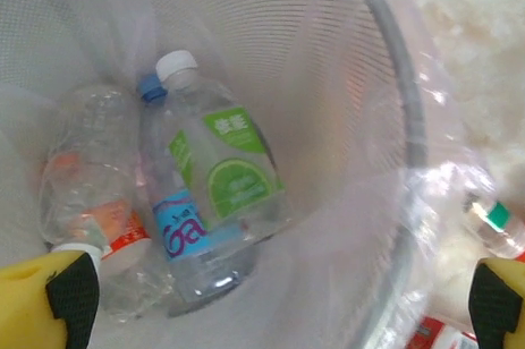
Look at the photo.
Estimate how much forward motion is left before the fingertips draw even with the blue-labelled bottle at (184, 235). Round it. 20 cm ahead.
Would a move to the left bring the gripper in line with the blue-labelled bottle at (184, 235)? Return a boolean. True
Operator question: is the green-labelled bottle at (222, 172) on the right of the gripper? Return a boolean. False
How far must the end effector move forward until its tips are level with the green-labelled bottle at (222, 172)? Round it. Roughly 20 cm ahead of the tips.
